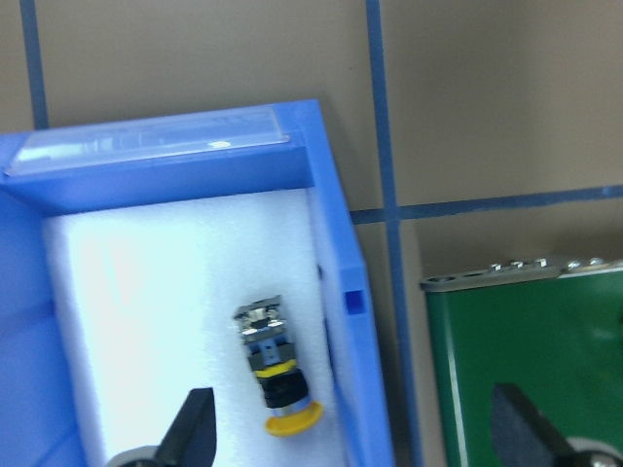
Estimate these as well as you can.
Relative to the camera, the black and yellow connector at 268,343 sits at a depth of 268 mm.
